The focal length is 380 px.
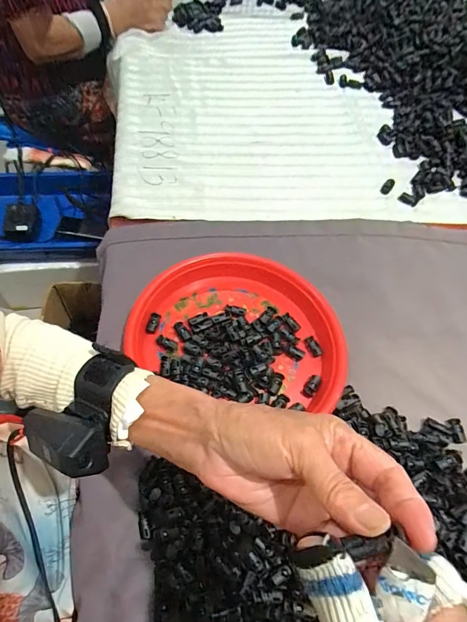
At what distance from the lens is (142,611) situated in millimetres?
309

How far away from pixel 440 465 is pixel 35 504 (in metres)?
0.42

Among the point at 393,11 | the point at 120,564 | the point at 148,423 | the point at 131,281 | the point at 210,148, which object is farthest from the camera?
the point at 393,11

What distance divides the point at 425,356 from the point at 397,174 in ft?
1.07

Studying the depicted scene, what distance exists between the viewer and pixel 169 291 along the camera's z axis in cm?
49.4

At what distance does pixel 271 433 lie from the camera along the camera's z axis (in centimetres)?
20.3

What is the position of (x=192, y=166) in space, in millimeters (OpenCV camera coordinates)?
(-76, -232, 641)

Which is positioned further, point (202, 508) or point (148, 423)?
point (202, 508)

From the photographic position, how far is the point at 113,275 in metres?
0.52

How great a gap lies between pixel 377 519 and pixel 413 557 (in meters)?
0.02

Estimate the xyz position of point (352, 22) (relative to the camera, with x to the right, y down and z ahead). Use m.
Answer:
(0.218, -0.562, 0.857)

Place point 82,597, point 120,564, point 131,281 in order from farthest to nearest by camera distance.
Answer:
point 131,281 → point 120,564 → point 82,597

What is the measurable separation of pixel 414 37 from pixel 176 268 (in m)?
0.70

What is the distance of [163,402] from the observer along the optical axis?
247 millimetres

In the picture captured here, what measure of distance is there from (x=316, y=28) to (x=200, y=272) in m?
0.69

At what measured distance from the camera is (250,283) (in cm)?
51.6

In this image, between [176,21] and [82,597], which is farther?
[176,21]

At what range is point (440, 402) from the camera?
1.592 ft

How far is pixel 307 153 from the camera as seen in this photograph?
692mm

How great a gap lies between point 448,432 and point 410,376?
0.07 meters

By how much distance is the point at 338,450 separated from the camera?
0.22 m

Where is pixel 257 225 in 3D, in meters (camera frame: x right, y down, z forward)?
(0.026, -0.122, 0.591)

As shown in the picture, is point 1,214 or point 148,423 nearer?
point 148,423
